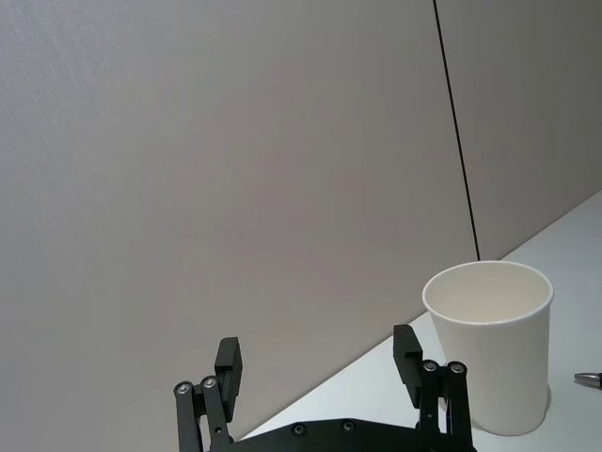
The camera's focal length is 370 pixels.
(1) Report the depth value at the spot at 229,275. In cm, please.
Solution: Approx. 33.3 centimetres.
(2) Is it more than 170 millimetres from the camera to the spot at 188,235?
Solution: Yes.
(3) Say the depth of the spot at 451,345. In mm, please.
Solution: Approx. 266 millimetres.
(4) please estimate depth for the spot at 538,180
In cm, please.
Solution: Approx. 54.3 centimetres.
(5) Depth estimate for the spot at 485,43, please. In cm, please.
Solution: Approx. 45.8 centimetres.
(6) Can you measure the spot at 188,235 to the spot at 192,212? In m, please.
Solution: Approx. 0.020 metres.
